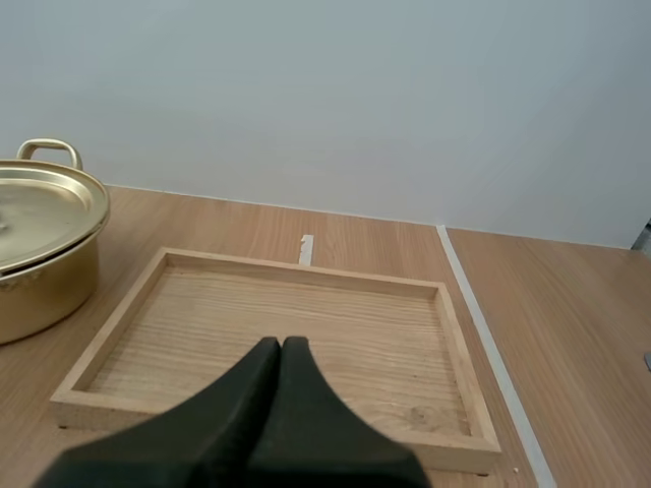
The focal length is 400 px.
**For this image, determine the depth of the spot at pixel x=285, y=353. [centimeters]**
about 11 centimeters

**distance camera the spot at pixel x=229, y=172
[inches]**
about 19 inches

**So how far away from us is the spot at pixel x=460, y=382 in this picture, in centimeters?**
about 28 centimeters

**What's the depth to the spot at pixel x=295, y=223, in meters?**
about 0.47 meters

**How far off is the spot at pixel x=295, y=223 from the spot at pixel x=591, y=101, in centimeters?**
about 35 centimeters

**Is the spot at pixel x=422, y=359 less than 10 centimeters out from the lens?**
no

